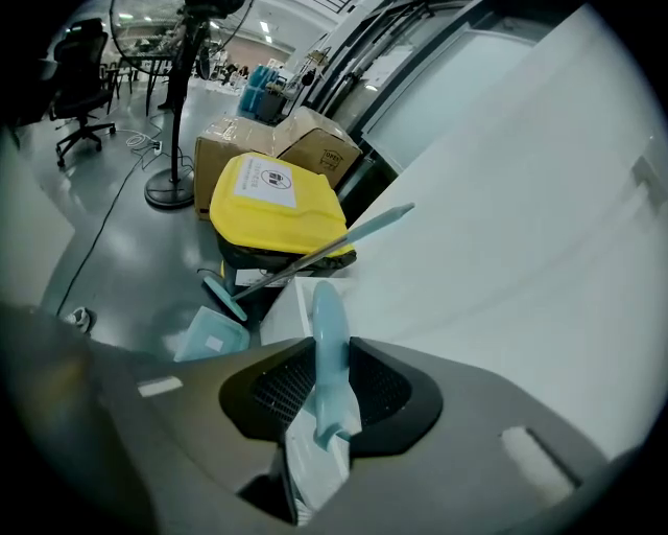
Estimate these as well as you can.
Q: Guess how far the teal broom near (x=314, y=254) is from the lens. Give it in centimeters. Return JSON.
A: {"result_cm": 32.5}
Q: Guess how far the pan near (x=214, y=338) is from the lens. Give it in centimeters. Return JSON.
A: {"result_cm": 52.8}
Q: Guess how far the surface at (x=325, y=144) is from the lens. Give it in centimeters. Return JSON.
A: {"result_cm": 62.6}
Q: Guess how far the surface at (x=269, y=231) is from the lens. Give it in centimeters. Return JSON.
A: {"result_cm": 32.3}
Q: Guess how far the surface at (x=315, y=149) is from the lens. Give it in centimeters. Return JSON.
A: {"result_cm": 63.9}
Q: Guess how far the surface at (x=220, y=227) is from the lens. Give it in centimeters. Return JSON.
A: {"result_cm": 27.5}
